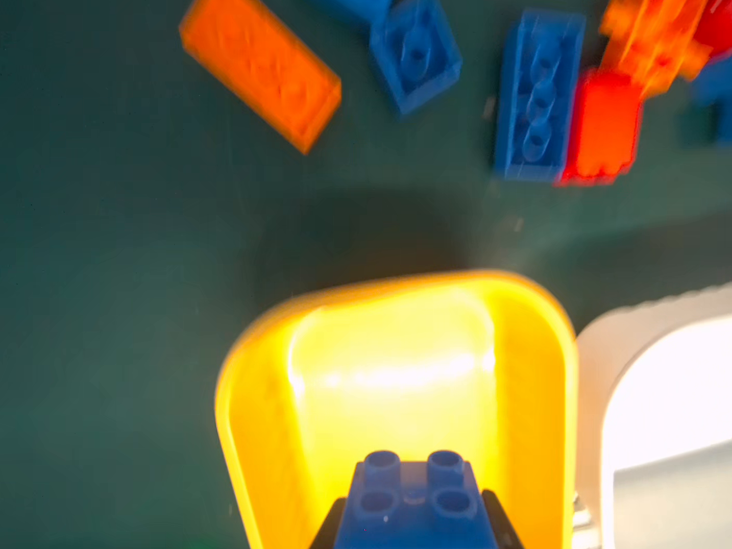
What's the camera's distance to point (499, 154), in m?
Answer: 0.182 metres
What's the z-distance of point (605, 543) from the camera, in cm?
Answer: 16.9 centimetres
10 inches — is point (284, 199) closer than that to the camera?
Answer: yes
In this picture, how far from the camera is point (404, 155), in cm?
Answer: 19.6 centimetres
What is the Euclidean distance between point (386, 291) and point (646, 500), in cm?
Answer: 27.1 centimetres
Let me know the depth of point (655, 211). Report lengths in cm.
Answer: 20.2 centimetres
